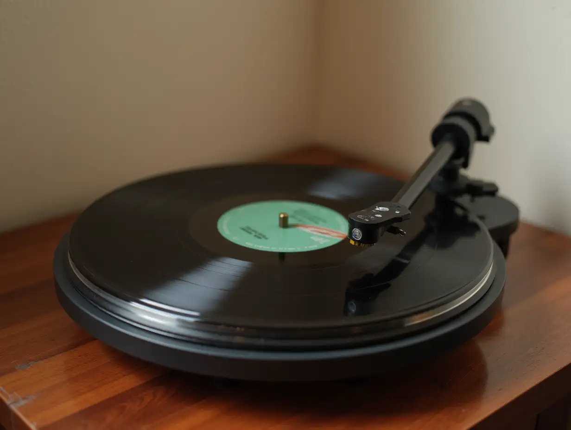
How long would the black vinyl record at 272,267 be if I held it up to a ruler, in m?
0.293 meters
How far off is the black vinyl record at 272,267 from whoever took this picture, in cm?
71.9 centimeters
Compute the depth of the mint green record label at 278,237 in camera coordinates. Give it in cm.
78.5 centimeters
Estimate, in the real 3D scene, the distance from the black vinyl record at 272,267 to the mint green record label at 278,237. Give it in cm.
6.9 centimeters
